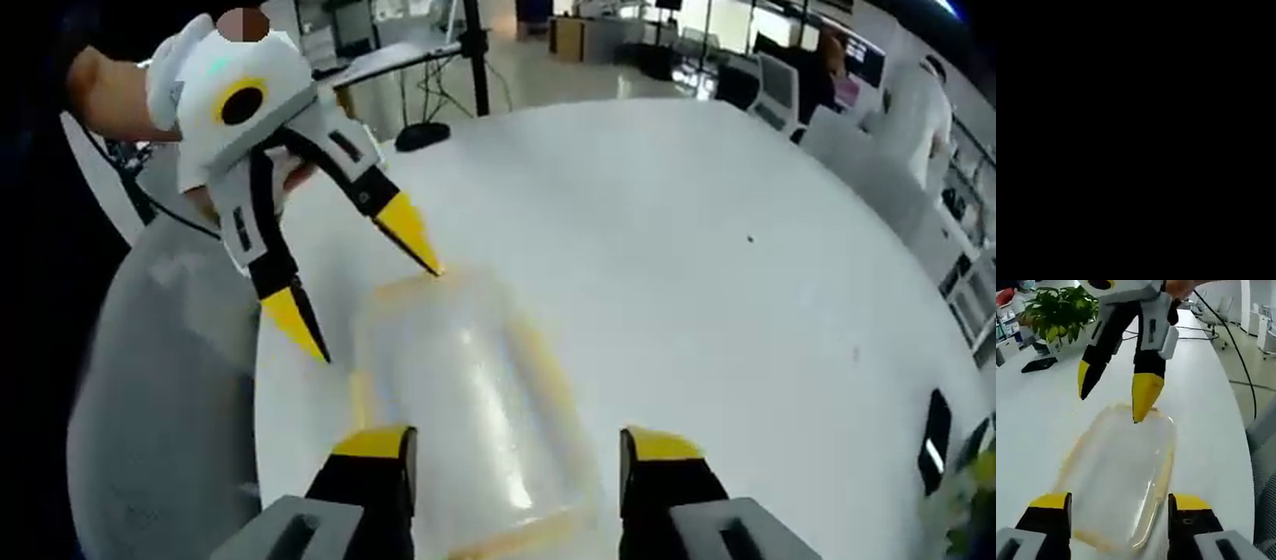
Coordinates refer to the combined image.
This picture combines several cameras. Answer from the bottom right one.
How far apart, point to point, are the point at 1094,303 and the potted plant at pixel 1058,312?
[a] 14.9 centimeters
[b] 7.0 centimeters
[a]
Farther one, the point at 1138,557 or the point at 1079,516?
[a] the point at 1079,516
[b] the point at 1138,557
[a]
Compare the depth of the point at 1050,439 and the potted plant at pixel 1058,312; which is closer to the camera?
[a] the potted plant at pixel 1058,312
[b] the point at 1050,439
[b]
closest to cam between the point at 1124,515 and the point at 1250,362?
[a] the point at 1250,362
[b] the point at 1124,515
[b]
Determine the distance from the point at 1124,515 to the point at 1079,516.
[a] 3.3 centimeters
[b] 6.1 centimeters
[b]
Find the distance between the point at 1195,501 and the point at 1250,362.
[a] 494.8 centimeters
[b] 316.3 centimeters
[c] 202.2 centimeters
[b]
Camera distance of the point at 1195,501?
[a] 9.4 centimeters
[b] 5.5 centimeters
[a]
